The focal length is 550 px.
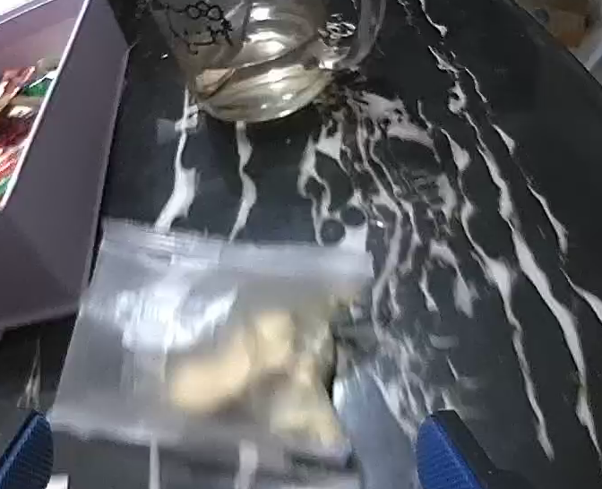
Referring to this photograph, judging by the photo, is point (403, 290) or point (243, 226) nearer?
point (403, 290)

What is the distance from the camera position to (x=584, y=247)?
0.587 ft

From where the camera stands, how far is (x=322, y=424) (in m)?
0.145

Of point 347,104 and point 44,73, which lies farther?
point 44,73

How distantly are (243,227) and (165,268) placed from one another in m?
0.035

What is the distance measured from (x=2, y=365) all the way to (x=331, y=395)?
13.2 centimetres

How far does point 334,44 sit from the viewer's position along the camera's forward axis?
0.816ft

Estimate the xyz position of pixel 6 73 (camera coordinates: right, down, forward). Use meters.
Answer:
(-0.169, -0.102, 0.279)

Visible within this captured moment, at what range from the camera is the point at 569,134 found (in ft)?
0.713

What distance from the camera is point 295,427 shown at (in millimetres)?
145

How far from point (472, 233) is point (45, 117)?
0.172 m

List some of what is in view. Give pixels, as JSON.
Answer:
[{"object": "glass mug", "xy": [255, 9]}]

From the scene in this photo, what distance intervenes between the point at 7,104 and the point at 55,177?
0.365 feet

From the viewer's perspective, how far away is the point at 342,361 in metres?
0.170

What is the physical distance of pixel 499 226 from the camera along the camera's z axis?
0.193m

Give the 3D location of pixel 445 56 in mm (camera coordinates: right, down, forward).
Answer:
(77, -97, 271)

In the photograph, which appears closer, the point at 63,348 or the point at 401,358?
the point at 401,358

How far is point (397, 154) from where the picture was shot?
22.8 cm
